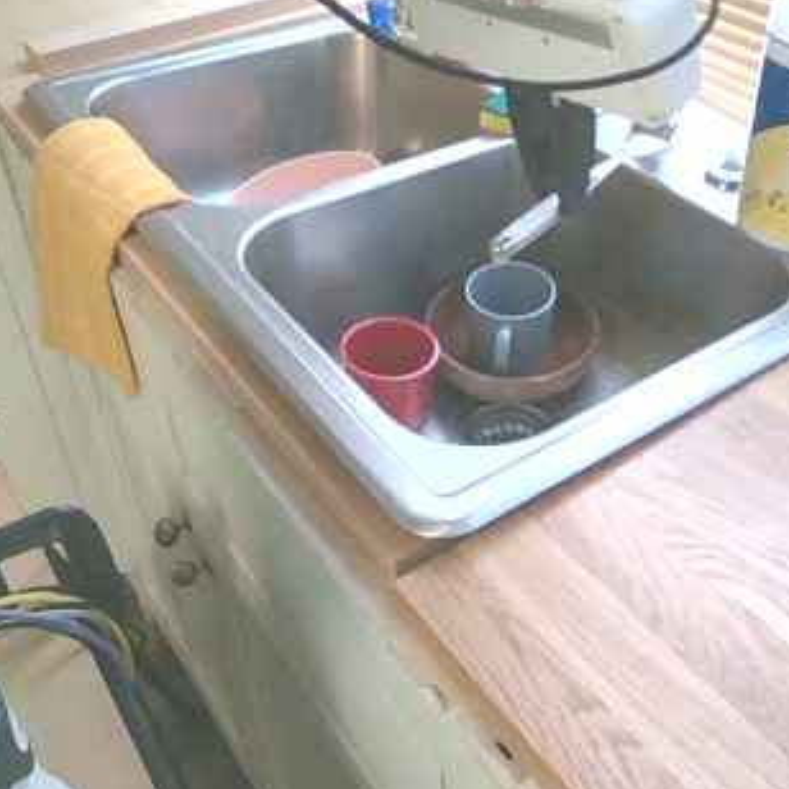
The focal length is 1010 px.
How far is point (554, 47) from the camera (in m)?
0.55
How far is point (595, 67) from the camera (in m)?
0.53
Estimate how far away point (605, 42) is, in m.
0.52
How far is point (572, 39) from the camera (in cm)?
53.3
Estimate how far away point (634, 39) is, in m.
0.49
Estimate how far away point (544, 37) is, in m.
0.55
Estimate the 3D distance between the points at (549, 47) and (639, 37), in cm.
7.4
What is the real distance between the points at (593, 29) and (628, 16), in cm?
3.9
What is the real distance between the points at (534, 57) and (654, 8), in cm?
9.6
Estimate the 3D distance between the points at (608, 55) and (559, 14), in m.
0.04
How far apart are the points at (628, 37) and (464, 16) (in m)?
0.13
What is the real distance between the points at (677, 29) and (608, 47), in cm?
3.7
